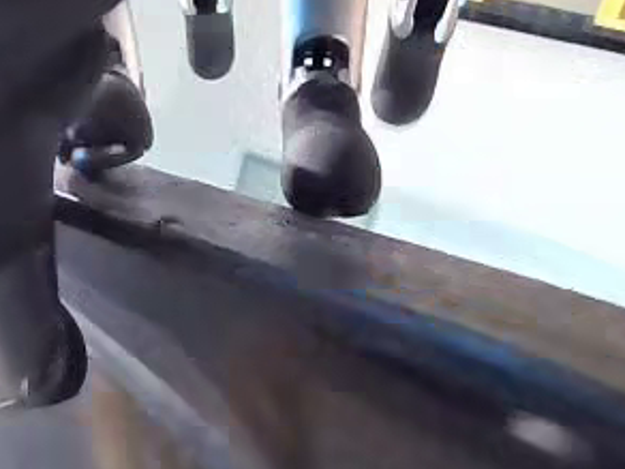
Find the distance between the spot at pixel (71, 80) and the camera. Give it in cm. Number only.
6
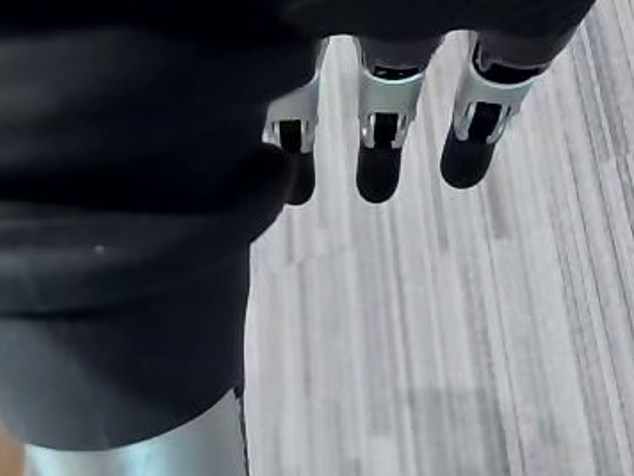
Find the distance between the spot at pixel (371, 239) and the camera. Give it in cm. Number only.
76
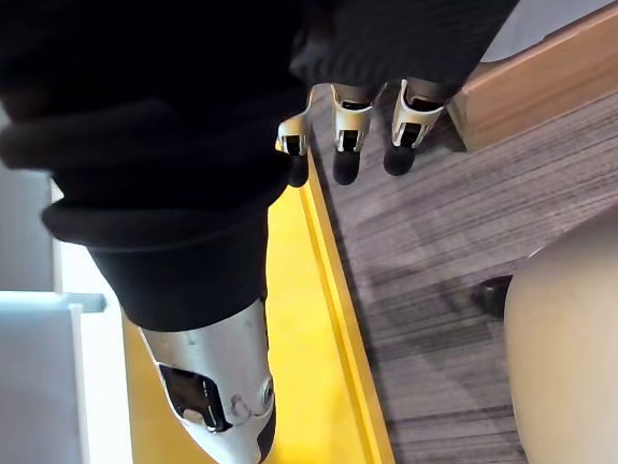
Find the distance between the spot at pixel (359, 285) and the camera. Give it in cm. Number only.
65
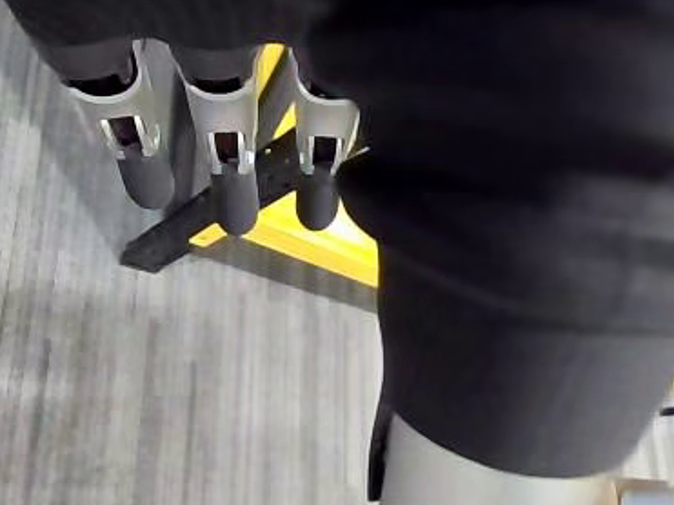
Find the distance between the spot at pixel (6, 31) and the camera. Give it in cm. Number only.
65
